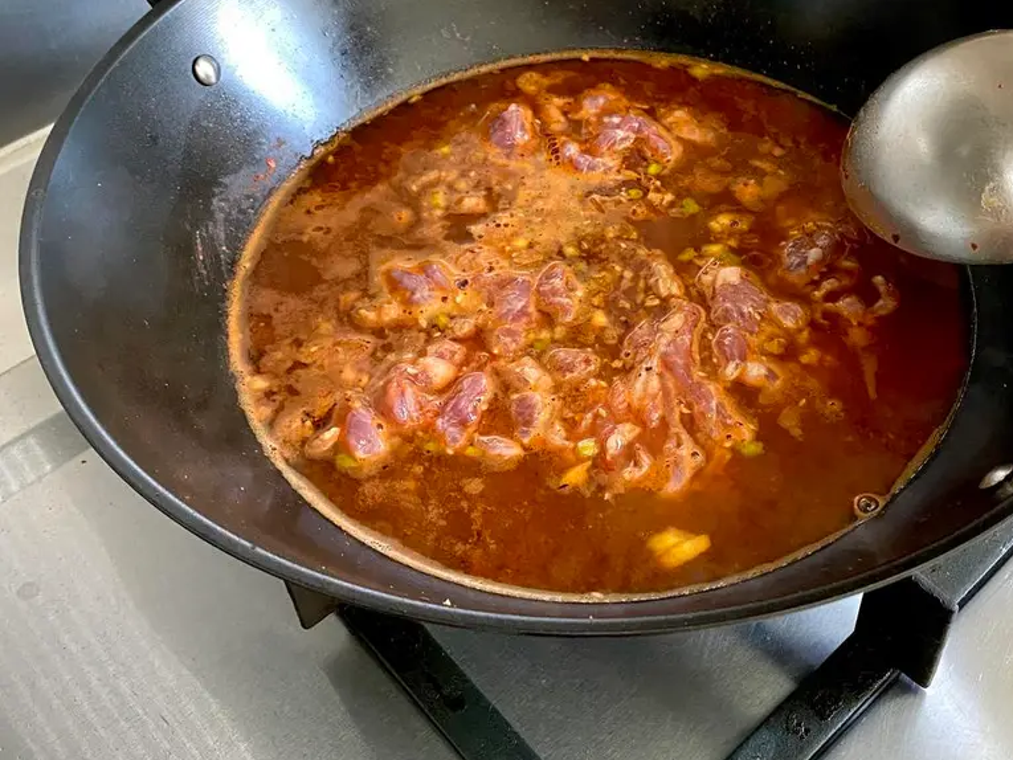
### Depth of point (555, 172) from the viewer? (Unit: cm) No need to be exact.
~67 cm

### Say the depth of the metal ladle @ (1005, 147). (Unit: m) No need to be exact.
~0.55 m

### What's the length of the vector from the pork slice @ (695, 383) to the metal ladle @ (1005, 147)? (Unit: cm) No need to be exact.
~13 cm

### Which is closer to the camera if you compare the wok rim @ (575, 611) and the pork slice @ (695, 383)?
the wok rim

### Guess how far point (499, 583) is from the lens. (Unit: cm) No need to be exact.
~54 cm

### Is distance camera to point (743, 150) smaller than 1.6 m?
yes

